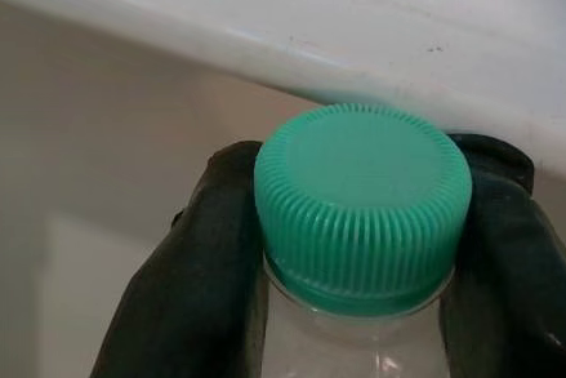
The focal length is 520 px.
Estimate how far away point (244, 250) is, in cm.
6.5
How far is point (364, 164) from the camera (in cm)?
7.4
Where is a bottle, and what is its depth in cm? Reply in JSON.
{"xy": [362, 186], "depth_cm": 7.0}
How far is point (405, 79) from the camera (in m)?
0.089
